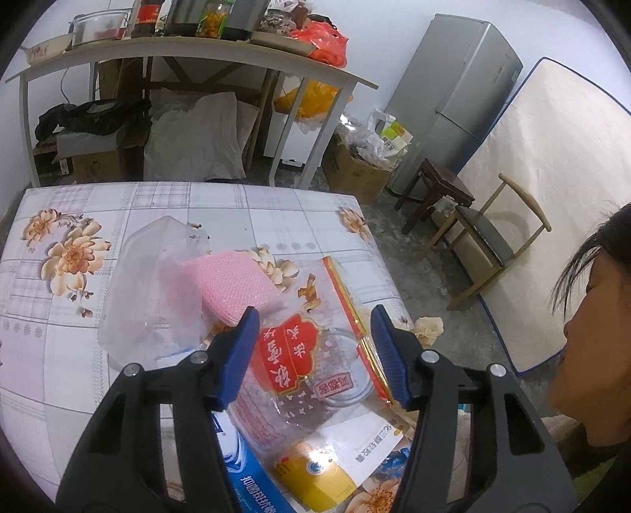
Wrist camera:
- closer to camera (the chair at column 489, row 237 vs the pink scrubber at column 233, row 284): The pink scrubber
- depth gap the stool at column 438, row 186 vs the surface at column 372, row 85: 72.1 cm
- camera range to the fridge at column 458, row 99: 119.7 cm
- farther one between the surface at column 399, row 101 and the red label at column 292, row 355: The surface at column 399, row 101
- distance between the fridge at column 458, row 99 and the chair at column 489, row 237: 99.0 cm
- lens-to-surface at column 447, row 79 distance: 116.6 cm
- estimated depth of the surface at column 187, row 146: 91.2 cm
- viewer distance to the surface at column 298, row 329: 16.7 cm
